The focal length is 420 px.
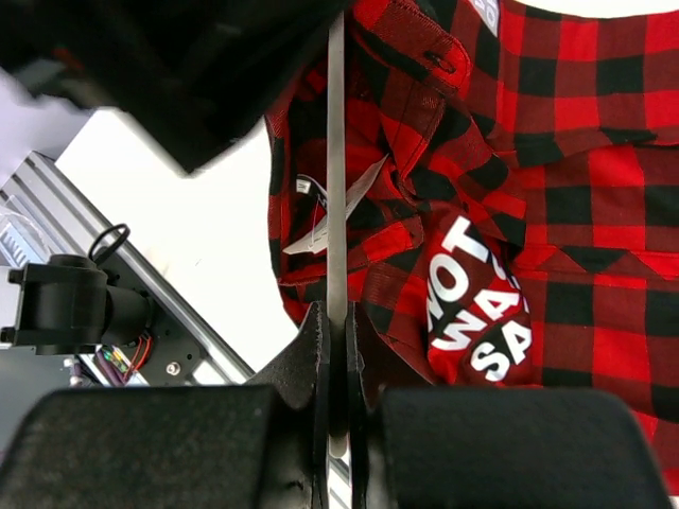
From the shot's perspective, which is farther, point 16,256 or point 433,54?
point 16,256

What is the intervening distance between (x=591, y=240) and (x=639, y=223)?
0.133 feet

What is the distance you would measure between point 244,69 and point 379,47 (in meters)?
0.125

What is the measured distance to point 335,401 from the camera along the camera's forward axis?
114mm

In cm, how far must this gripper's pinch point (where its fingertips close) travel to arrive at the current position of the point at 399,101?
13.4

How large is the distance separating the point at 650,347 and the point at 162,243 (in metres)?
0.502

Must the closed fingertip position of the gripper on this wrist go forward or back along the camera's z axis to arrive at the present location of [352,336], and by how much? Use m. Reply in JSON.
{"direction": "back", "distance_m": 0.040}

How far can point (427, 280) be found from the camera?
0.369 meters

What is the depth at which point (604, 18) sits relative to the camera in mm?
397

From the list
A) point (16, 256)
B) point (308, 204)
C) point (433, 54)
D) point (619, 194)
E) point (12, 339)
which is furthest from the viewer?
point (16, 256)

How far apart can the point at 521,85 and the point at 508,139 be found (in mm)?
60

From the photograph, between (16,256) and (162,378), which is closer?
(162,378)

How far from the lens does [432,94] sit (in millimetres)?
217

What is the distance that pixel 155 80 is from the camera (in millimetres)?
75

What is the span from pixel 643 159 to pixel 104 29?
1.376ft

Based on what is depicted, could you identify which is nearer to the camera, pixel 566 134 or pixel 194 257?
pixel 566 134

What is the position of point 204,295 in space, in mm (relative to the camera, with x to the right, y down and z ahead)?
(-156, 41, 464)

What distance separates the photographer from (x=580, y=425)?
3.2cm

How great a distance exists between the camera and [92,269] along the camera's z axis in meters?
0.376

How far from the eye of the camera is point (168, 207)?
0.502 metres

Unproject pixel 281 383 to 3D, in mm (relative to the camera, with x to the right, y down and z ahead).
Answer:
(-12, 24, 81)

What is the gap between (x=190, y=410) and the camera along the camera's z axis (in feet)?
0.108

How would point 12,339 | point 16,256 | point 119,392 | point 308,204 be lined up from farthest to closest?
point 16,256, point 12,339, point 308,204, point 119,392

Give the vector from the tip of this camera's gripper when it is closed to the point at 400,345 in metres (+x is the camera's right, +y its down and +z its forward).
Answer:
(0.052, 0.057, 0.217)

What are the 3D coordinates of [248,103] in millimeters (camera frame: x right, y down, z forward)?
(-22, -36, 97)

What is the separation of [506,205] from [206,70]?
32.5cm

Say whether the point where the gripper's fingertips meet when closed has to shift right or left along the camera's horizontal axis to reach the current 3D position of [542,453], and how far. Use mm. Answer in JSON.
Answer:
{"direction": "right", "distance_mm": 17}
